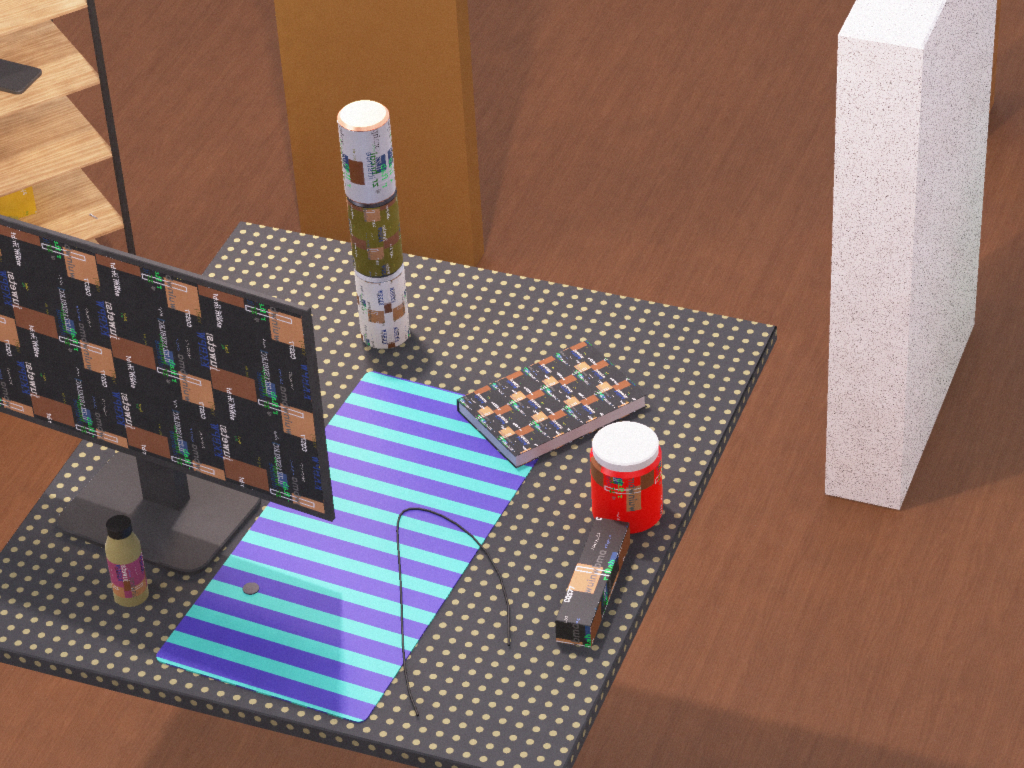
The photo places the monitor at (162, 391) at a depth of 3.55 metres.
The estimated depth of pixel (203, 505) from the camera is 3.70 metres.
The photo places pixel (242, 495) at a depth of 3.71 metres.
